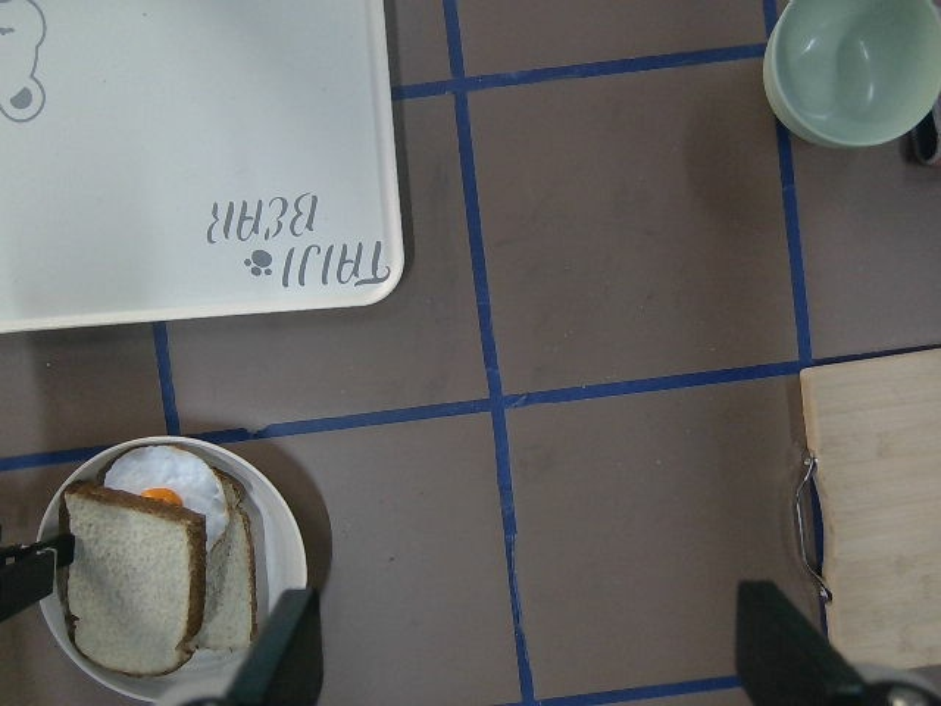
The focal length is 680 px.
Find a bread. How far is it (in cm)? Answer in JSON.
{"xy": [136, 584], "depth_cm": 48.7}
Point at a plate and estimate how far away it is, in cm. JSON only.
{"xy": [280, 559], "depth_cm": 52.0}
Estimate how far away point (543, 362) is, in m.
0.52
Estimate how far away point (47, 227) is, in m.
0.51
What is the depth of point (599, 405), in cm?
52.3
